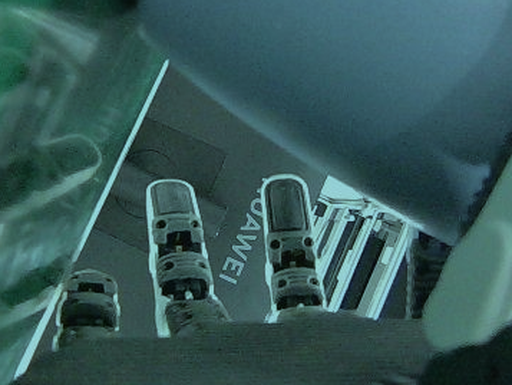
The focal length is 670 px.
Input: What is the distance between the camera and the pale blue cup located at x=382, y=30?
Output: 100mm
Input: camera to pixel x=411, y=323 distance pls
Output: 98mm
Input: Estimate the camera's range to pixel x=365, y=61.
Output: 103mm
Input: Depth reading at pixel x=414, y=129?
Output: 107mm
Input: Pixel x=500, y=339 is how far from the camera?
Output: 71mm
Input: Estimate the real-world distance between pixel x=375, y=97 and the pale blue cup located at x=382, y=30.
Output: 11mm
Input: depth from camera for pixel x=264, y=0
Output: 104mm
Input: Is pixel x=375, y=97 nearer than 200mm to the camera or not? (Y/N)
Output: Y
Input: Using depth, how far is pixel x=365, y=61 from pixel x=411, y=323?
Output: 40mm
